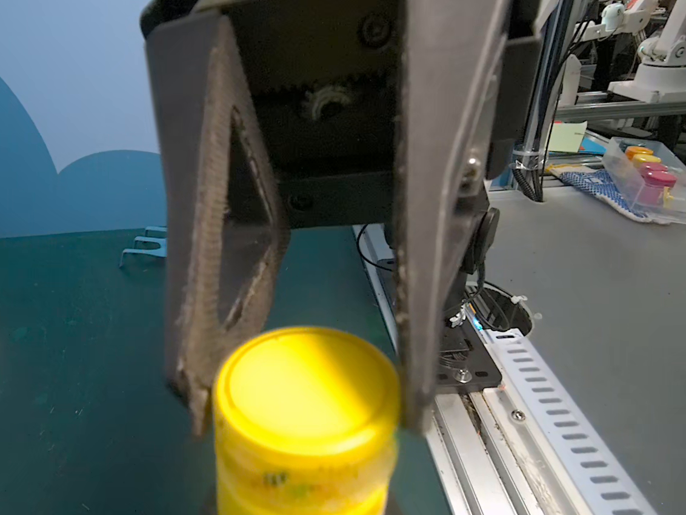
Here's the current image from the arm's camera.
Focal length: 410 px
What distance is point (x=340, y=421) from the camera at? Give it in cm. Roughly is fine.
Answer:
~6 centimeters
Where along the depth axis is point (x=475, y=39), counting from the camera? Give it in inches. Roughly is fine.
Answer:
~3 inches
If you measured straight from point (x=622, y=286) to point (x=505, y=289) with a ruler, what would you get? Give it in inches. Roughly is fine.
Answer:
~5 inches
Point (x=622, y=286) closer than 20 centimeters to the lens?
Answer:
no
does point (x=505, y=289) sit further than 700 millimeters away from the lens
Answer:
no
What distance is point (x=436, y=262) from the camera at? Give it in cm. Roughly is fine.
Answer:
~7 centimeters
